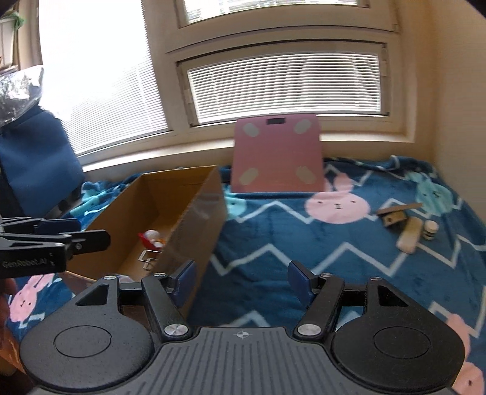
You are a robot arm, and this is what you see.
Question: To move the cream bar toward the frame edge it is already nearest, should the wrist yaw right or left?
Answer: left

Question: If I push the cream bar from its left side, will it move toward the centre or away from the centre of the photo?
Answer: away from the centre

